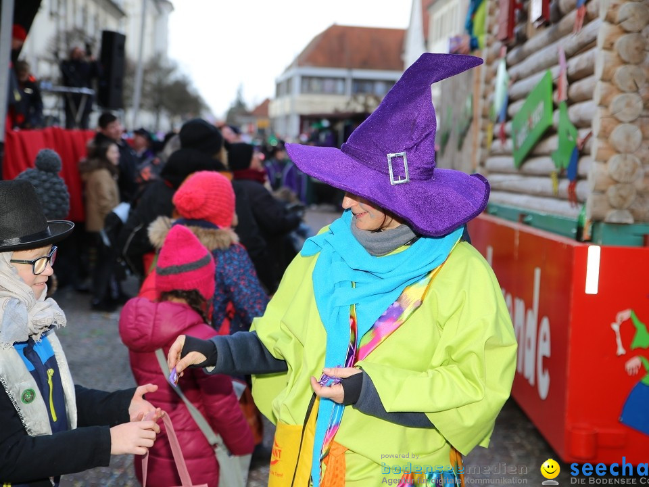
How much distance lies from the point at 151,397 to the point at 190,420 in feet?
0.67

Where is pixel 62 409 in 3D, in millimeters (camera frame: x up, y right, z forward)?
(-512, -808, 2232)

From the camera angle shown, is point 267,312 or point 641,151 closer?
point 267,312

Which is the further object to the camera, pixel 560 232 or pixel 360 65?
pixel 360 65

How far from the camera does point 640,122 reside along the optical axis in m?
3.87

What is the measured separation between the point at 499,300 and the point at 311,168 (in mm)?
691

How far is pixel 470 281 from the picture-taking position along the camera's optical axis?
211cm

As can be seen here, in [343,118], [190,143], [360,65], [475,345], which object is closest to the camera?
[475,345]

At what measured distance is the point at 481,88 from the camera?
281 inches

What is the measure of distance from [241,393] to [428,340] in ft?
6.55

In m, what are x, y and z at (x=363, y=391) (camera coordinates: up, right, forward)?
(-0.40, 0.11, 1.97)

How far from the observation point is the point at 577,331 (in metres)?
3.74

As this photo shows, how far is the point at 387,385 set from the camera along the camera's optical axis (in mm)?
1976

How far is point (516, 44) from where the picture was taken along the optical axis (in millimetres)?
6130

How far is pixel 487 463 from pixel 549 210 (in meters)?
1.73

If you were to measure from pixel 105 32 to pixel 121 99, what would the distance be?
1433 mm

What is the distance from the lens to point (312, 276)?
2.29 metres

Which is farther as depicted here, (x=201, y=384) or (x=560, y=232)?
(x=560, y=232)

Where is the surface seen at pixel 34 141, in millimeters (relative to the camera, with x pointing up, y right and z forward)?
(1174, -3329, 8304)

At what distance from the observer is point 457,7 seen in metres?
48.3

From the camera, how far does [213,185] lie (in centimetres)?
418

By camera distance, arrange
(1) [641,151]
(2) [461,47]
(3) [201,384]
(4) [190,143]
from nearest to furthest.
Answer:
(3) [201,384] < (1) [641,151] < (4) [190,143] < (2) [461,47]

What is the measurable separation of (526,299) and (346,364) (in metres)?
2.76
